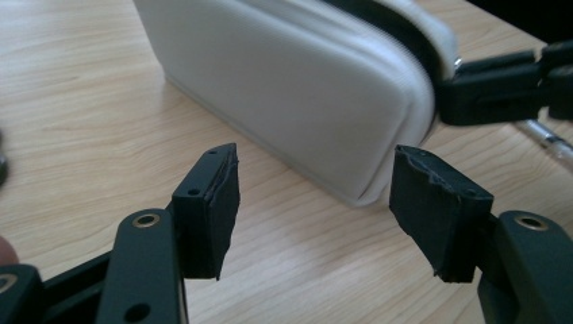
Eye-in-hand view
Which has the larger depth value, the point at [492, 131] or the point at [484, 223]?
The point at [492, 131].
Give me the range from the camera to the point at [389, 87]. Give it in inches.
Approx. 4.9 inches.
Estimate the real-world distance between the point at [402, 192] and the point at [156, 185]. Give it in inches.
Approx. 5.9 inches.
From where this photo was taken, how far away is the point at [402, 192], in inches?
Approx. 3.7 inches.
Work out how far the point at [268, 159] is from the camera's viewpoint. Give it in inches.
Approx. 8.1 inches.
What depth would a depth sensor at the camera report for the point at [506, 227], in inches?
Approx. 2.5 inches.
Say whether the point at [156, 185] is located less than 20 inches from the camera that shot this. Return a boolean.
True
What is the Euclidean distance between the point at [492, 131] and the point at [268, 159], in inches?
Approx. 7.6 inches.
